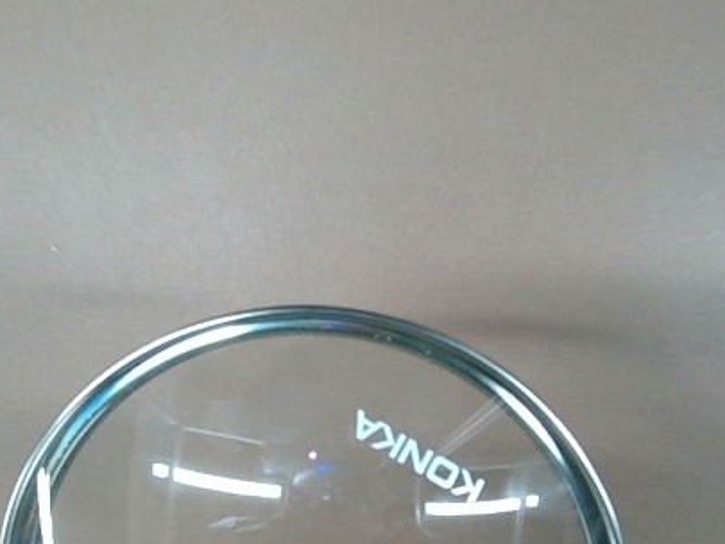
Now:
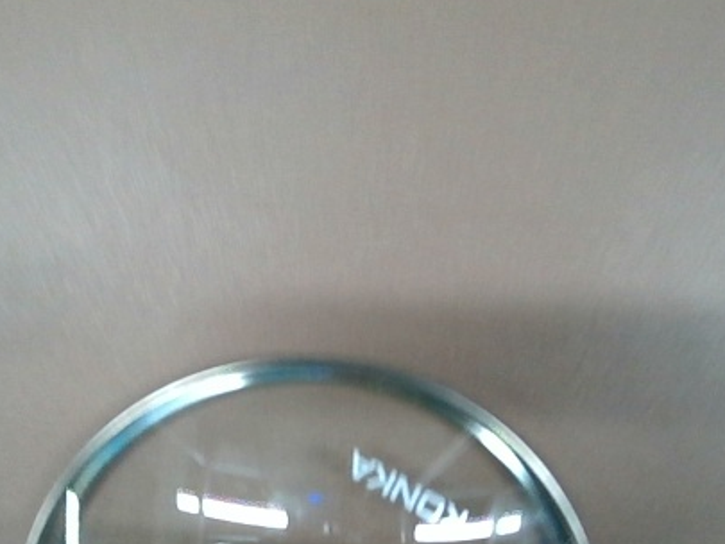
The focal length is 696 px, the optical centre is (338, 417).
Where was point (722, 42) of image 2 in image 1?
[577, 223]
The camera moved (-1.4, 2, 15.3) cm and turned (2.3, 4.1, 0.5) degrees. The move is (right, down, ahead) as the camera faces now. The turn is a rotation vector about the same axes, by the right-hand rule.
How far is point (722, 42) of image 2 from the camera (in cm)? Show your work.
In image 1: (577, 223)
Lens distortion: small
With the camera's turn undone = (577, 223) rotated by (-2.3, -4.1, -0.5) degrees = (519, 255)
Disparity in y = 255 - 42 = 213 px
Pixels from centre = 255 - 417 = -162 px
Depth = (focal length * move down - pixels from centre * move ahead) / disparity = (696 * 2 - (-162) * 15.3) / 213 = (1392 - (-2478.6)) / 213 = 3870.6 / 213 = 18.2 cm
